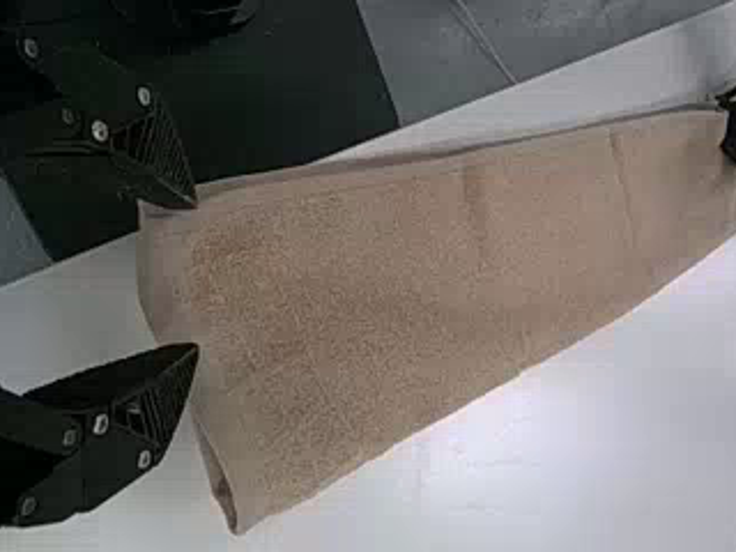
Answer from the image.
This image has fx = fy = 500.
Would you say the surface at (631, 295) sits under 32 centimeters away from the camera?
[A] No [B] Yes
A

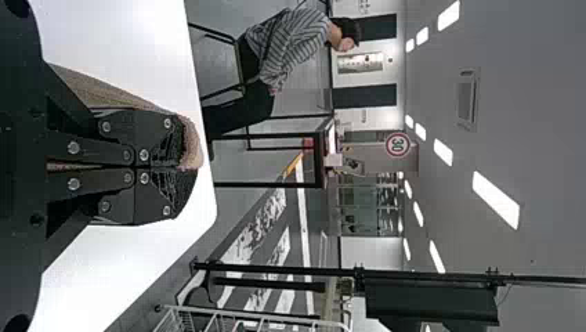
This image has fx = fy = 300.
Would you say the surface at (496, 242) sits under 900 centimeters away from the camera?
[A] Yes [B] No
A

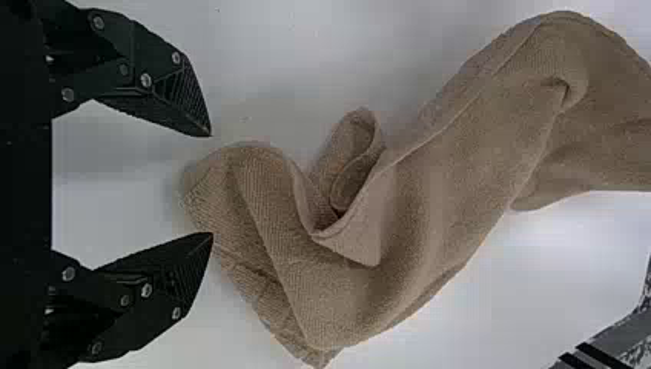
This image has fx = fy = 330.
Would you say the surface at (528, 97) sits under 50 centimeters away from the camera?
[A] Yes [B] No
A

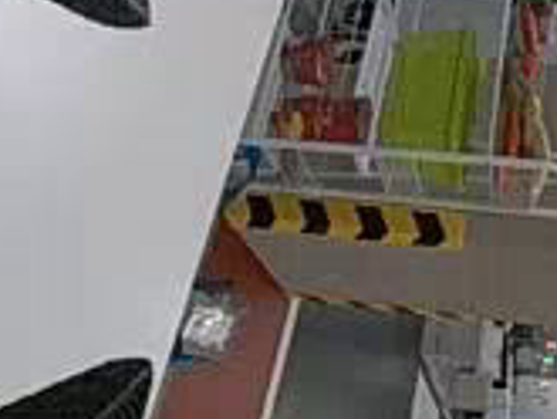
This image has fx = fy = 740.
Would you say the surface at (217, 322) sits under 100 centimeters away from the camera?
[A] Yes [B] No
B

